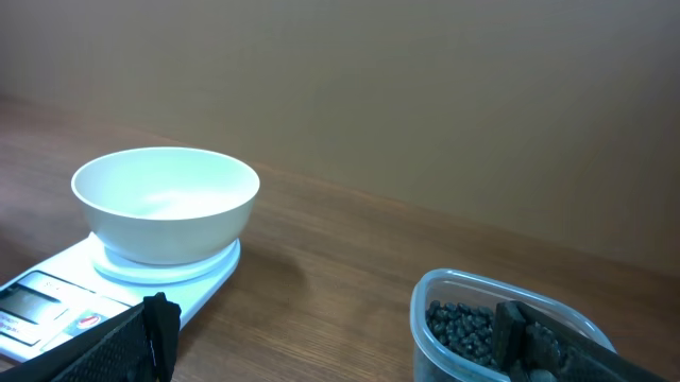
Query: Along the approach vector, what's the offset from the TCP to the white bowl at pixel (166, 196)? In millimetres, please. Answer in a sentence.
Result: The remaining forward travel before the fingers are even with the white bowl at pixel (166, 196) is 291 mm.
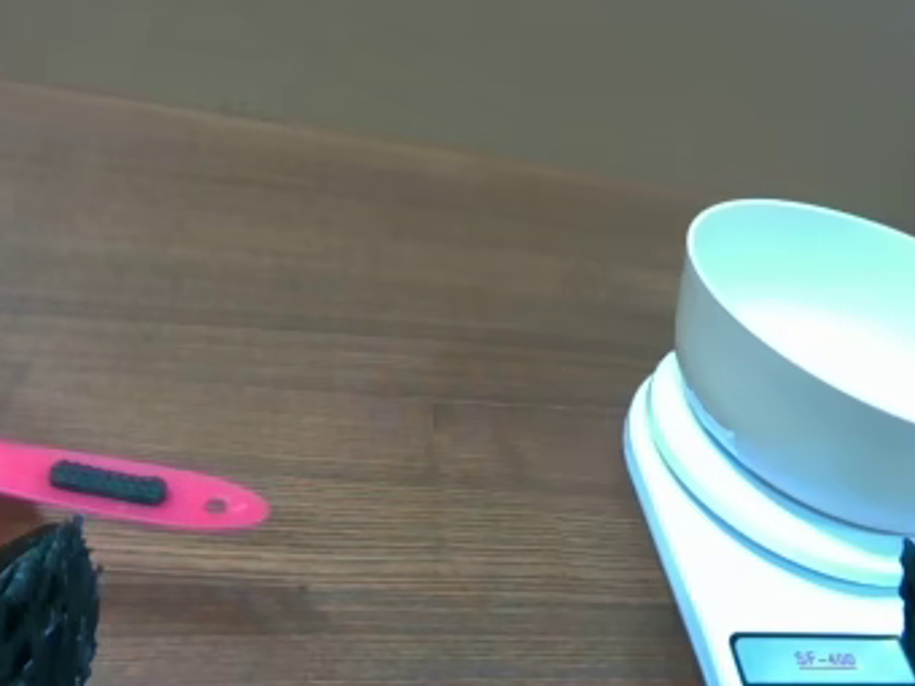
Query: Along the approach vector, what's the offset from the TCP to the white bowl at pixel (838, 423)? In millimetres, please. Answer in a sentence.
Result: The remaining forward travel before the fingers are even with the white bowl at pixel (838, 423) is 163 mm.
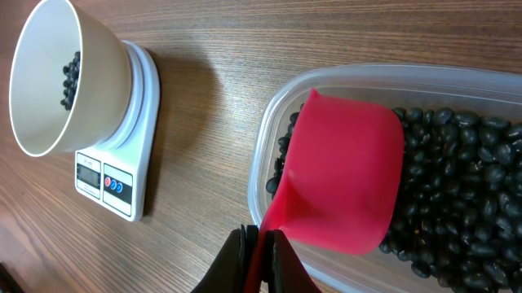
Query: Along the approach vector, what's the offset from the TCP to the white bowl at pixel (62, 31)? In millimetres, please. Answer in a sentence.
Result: The remaining forward travel before the fingers are even with the white bowl at pixel (62, 31) is 265 mm.
